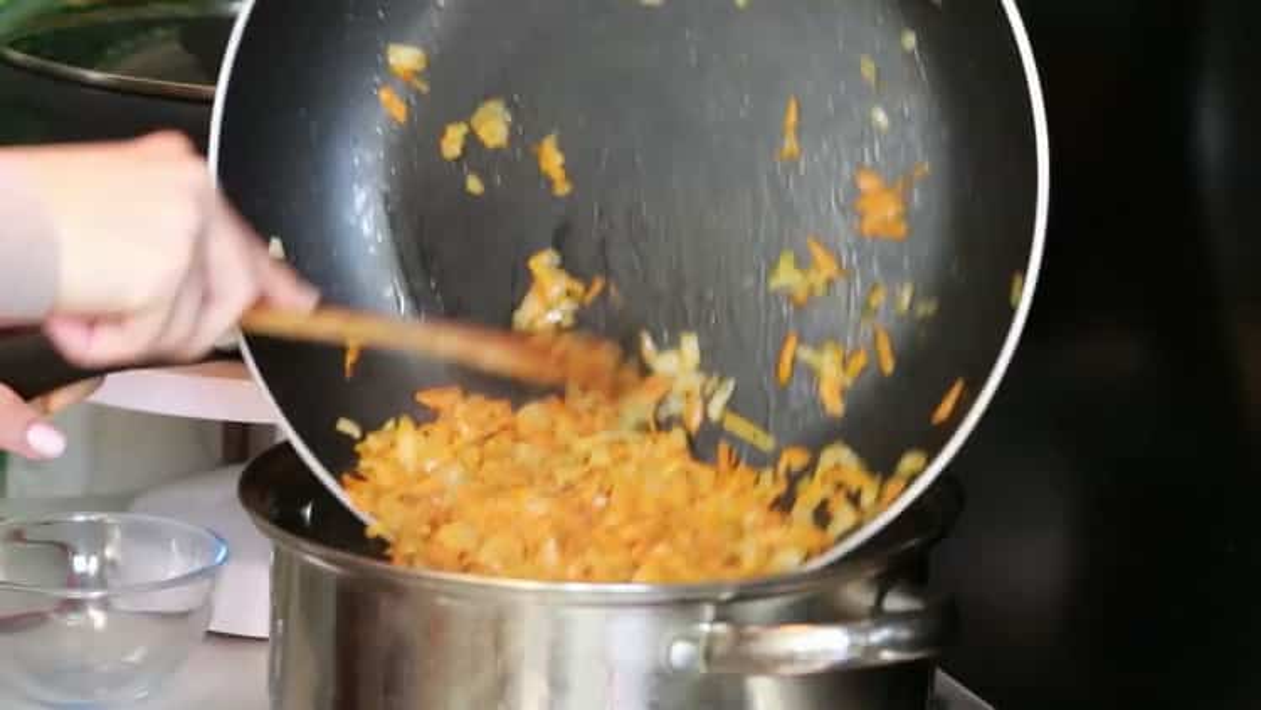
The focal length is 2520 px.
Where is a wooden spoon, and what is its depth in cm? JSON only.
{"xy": [456, 344], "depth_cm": 83.5}
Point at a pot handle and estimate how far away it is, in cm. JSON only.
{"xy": [812, 645], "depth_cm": 74.8}
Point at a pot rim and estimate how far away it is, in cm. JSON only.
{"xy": [585, 591], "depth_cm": 74.4}
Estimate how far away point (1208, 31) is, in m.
0.803
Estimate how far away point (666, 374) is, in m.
0.881
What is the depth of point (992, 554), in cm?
92.1
